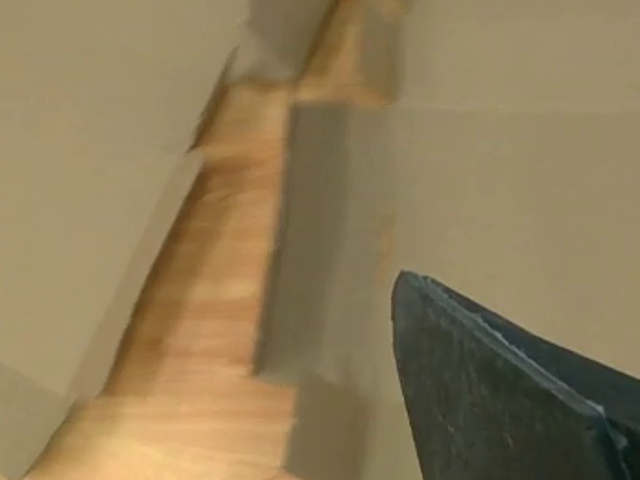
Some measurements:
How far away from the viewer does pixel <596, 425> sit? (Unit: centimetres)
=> 8.6 cm
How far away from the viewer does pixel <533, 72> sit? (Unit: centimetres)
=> 50.5 cm
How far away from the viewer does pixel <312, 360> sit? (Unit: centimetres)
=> 46.3 cm
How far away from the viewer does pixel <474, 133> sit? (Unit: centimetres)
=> 49.9 cm
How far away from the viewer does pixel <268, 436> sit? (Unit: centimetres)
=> 46.3 cm
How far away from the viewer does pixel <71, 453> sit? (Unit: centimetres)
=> 47.3 cm
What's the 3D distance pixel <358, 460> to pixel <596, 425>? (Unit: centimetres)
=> 36.3 cm
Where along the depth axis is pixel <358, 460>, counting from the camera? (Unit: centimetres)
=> 43.6 cm
